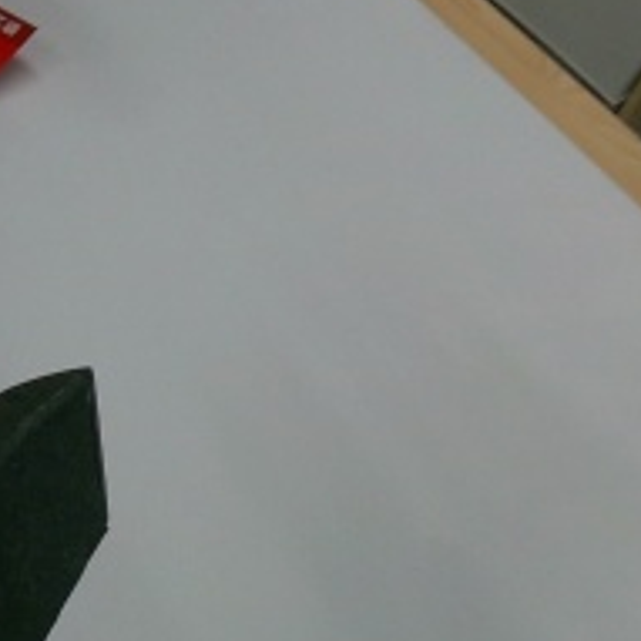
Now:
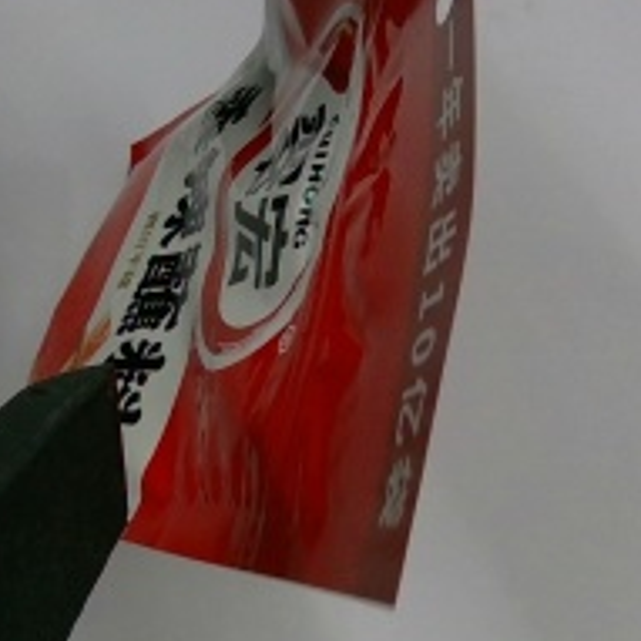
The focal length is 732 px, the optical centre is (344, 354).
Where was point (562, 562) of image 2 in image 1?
[307, 362]
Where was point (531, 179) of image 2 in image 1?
[261, 86]
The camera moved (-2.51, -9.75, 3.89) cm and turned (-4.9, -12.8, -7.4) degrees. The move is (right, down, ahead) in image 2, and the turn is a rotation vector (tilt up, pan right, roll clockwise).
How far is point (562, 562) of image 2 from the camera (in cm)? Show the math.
In image 1: (307, 362)
Lens distortion: small
Without the rotation = (307, 362) rotated by (4.9, 12.8, 7.4) degrees = (475, 305)
Disparity in y = 305 - 562 = -257 px
Pixels from centre = 305 - 354 = -49 px
Depth = (focal length · move down - pixels from centre · move ahead) / disparity = (732 · (-9.75) - (-49) · 3.89) / (-257) = (-7137 - (-190.61)) / (-257) = -6946.39 / (-257) = 27.0 cm
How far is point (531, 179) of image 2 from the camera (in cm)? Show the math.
In image 1: (261, 86)
Lens distortion: small
Without the rotation = (261, 86) rotated by (4.9, 12.8, 7.4) degrees = (466, 13)
Disparity in y = 13 - 179 = -166 px
Pixels from centre = 13 - 354 = -341 px
Depth = (focal length · move down - pixels from centre · move ahead) / disparity = (732 · (-9.75) - (-341) · 3.89) / (-166) = (-7137 - (-1326.49)) / (-166) = -5810.51 / (-166) = 35.0 cm
